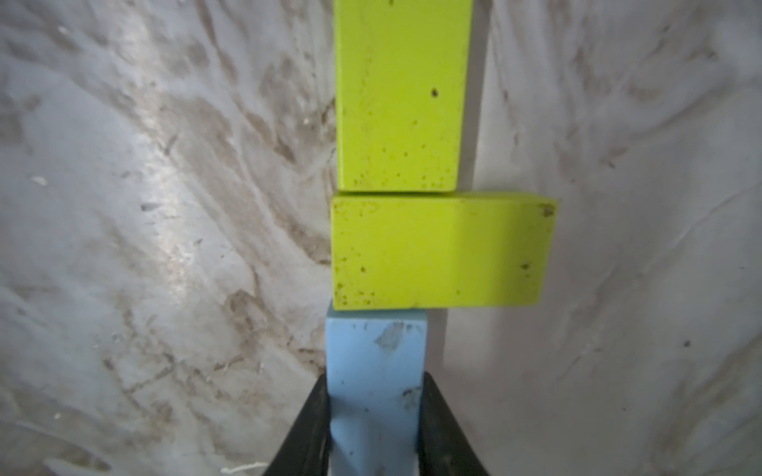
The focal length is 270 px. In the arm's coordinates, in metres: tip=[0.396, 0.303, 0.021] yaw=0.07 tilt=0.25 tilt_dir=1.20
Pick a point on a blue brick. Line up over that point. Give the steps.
Blue brick: pixel (375, 362)
Where the gripper would land: (377, 388)
Gap right in the image ≈ -0.003 m
Gap up in the image ≈ 0.020 m
Image right, in the arm's axes = (cos(yaw), sin(yaw)) = (cos(0.07), sin(0.07)) = (0.998, 0.070)
Image up, in the arm's axes = (-sin(yaw), cos(yaw)) = (-0.070, 0.998)
Move = gap right * image right + gap up * image up = -0.003 * (0.998, 0.070) + 0.020 * (-0.070, 0.998) = (-0.004, 0.020) m
New position = tip + move = (0.396, 0.303) + (-0.004, 0.020) = (0.392, 0.323) m
Length of the move = sqrt((-0.004)^2 + 0.020^2) = 0.02040 m
Lined up before the move (within 0.02 m)? 0.02040 >= 0.02, so no
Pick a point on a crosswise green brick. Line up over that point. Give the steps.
Crosswise green brick: pixel (441, 252)
Where the gripper would land: (377, 388)
Gap right in the image ≈ 0.015 m
Gap up in the image ≈ 0.051 m
Image right, in the arm's axes = (cos(yaw), sin(yaw)) = (cos(0.07), sin(0.07)) = (0.998, 0.070)
Image up, in the arm's axes = (-sin(yaw), cos(yaw)) = (-0.070, 0.998)
Move = gap right * image right + gap up * image up = 0.015 * (0.998, 0.070) + 0.051 * (-0.070, 0.998) = (0.011, 0.052) m
New position = tip + move = (0.396, 0.303) + (0.011, 0.052) = (0.407, 0.355) m
Length of the move = sqrt(0.011^2 + 0.052^2) = 0.053 m
Lined up before the move (within 0.02 m)? 0.053 >= 0.02, so no
